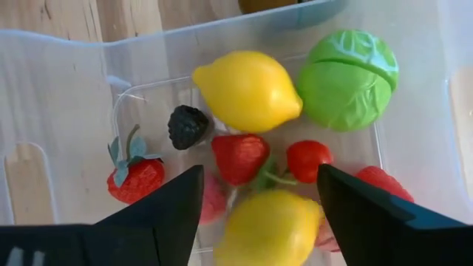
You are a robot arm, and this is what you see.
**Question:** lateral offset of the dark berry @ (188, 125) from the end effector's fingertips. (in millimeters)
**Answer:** 41 left

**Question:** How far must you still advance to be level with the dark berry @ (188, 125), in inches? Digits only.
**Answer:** 1.6

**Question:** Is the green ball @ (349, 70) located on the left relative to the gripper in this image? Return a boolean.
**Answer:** false

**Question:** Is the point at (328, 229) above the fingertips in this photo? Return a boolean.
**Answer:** false

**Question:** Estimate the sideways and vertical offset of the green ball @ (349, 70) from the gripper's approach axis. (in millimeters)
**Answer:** 41 right / 44 up

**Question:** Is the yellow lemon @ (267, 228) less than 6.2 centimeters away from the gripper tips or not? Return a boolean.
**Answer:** true

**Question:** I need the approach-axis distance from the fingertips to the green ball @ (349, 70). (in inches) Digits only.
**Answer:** 0.8

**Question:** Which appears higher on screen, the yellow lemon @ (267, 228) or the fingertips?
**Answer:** the fingertips

